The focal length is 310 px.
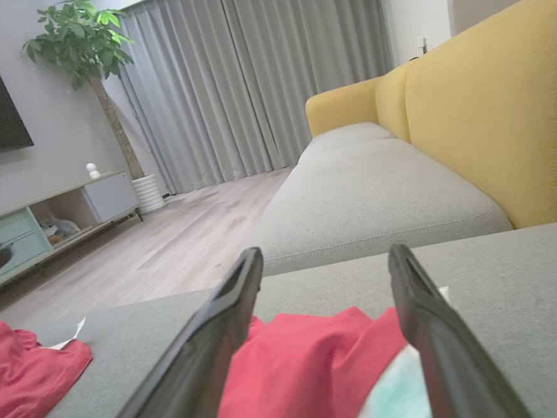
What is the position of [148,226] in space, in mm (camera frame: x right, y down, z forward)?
(-1107, 154, 2855)

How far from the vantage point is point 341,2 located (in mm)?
3161

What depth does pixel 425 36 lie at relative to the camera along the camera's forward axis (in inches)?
74.89

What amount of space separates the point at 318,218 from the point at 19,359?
503 millimetres

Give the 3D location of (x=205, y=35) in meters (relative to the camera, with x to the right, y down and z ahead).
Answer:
(-0.747, -1.805, 3.491)

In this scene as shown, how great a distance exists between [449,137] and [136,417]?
38.39 inches

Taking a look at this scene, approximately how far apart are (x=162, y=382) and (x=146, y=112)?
4.217 m

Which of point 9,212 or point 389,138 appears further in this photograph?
point 9,212

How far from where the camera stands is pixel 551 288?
0.798ft

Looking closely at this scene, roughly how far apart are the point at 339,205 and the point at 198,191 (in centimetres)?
331.8

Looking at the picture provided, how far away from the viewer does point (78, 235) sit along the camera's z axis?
2507mm

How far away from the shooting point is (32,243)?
6.957ft

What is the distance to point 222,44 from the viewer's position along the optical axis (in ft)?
11.455

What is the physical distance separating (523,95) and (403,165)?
422 millimetres

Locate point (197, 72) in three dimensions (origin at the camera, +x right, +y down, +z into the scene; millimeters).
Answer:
(-857, -1469, 3621)

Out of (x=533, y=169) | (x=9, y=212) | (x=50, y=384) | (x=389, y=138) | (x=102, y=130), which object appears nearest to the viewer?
(x=50, y=384)

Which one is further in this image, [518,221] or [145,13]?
[145,13]

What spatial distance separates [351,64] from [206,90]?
1.605m

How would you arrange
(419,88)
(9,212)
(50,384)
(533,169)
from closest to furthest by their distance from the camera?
(50,384) < (533,169) < (419,88) < (9,212)

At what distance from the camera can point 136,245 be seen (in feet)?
7.775

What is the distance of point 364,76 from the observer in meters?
3.326

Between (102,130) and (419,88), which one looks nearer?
(419,88)

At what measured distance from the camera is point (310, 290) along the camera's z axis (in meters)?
0.367
